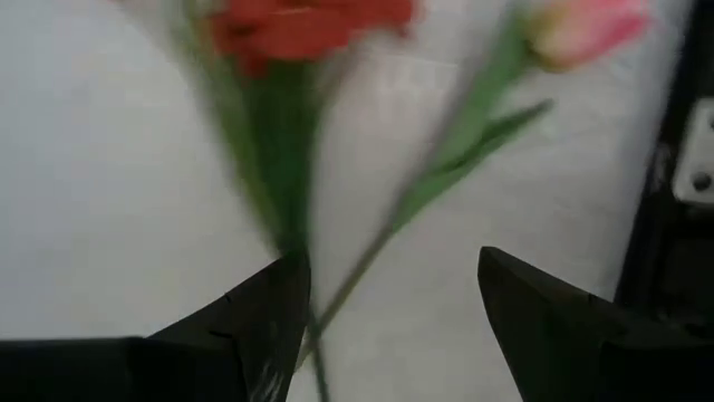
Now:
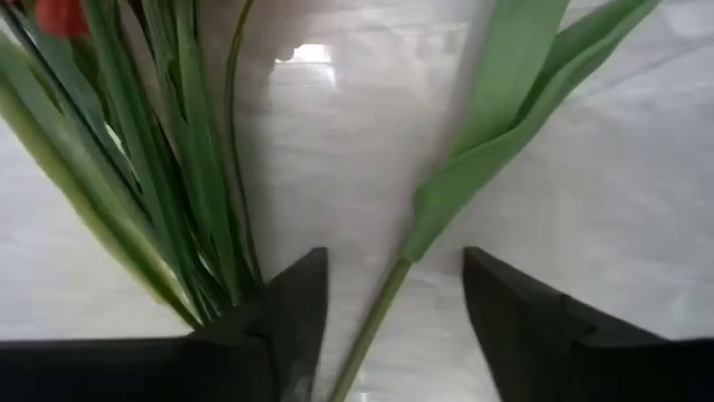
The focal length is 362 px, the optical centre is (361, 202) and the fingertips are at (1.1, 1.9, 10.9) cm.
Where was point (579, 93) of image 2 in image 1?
[497, 156]
